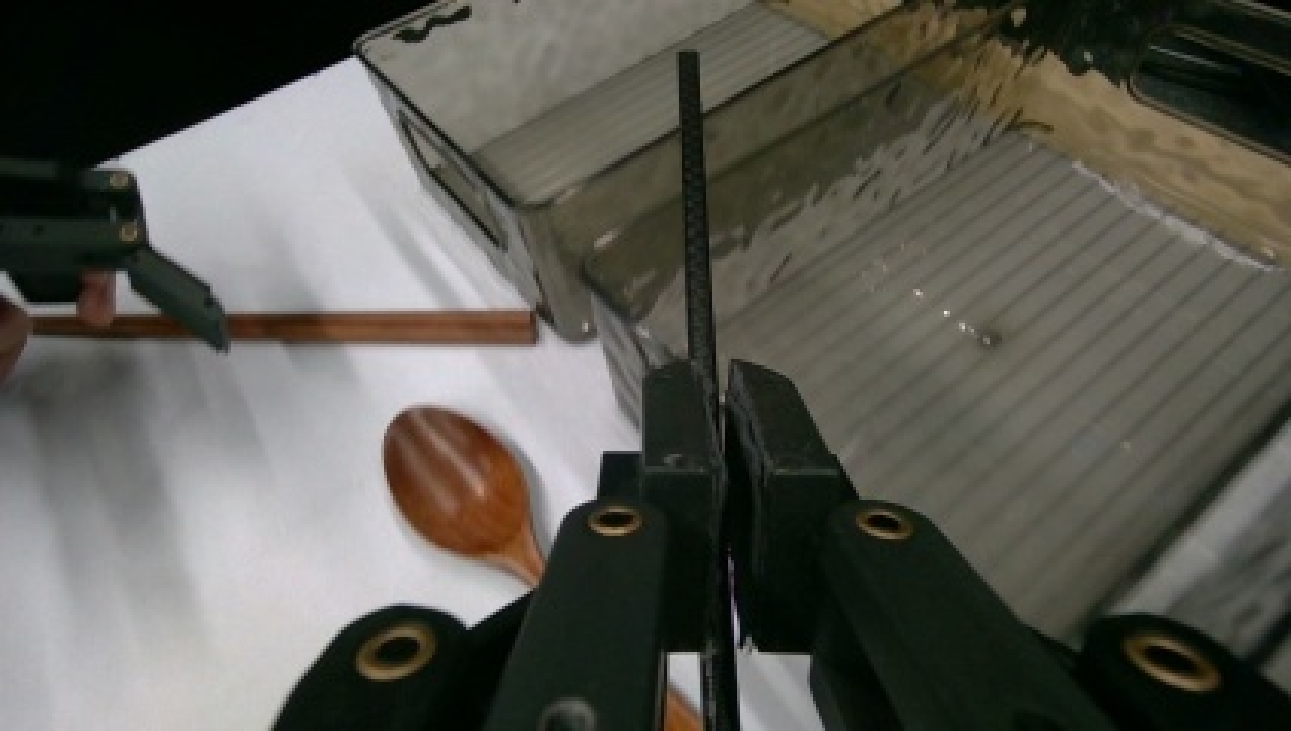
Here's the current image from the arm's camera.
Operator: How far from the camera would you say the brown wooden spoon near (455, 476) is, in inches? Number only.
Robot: 9.0
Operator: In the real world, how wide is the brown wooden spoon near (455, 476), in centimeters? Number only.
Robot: 4.1
